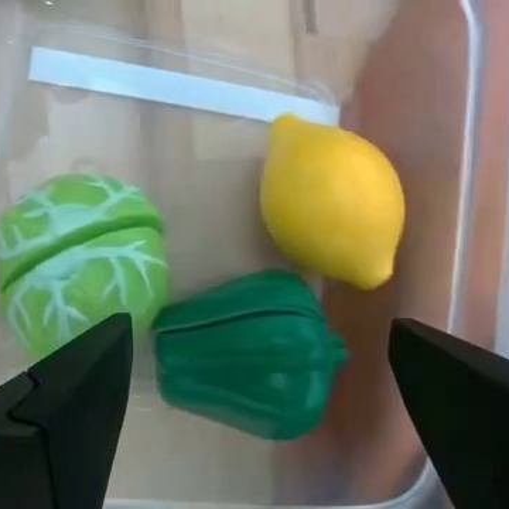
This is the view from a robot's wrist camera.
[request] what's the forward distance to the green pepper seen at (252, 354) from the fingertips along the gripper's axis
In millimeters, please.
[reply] Roughly 12 mm.
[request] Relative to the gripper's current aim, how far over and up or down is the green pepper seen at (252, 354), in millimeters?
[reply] Roughly 1 mm left and 12 mm down.
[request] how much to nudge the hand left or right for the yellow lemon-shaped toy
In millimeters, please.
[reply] It's 23 mm right.
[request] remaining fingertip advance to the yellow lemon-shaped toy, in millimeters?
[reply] Close to 39 mm.
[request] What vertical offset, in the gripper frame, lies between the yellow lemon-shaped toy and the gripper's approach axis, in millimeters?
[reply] Jog 28 mm up.
